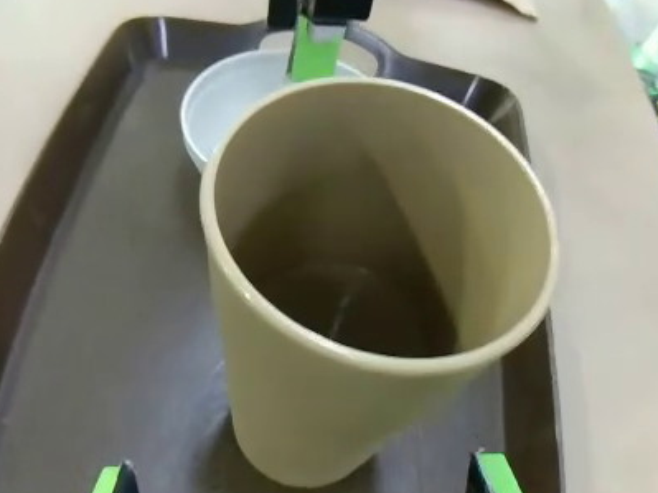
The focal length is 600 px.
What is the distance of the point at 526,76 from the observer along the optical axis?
47.4 cm

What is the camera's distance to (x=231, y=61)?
0.326 metres

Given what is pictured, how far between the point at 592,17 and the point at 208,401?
0.562m

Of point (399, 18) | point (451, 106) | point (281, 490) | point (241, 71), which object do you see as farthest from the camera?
point (399, 18)

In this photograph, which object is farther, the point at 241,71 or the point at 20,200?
the point at 241,71

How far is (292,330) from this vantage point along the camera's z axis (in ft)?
0.367

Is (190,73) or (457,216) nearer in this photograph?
(457,216)

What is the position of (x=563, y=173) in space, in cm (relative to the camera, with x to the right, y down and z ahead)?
(16.9, -5.5, 41.0)

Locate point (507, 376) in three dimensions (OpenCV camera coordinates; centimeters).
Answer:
(9.3, 6.7, 29.8)

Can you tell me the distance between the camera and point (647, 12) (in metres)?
0.784

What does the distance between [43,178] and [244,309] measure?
239mm

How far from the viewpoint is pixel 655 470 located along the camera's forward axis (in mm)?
283

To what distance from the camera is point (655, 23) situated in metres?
0.782

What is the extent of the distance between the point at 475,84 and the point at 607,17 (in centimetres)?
30.3

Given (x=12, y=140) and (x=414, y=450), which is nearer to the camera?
(x=414, y=450)

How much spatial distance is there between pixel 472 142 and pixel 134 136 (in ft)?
0.842

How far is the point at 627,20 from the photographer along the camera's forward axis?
81.8 cm

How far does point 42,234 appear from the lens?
29.8 cm

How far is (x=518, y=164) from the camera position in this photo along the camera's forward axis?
0.153m

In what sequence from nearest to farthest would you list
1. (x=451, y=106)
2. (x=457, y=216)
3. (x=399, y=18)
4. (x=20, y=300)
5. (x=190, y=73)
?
1. (x=451, y=106)
2. (x=457, y=216)
3. (x=20, y=300)
4. (x=190, y=73)
5. (x=399, y=18)

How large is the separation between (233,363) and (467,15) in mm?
459

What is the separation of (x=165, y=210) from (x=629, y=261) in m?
0.299

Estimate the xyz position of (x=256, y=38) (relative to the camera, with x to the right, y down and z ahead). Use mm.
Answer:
(-51, -146, 402)
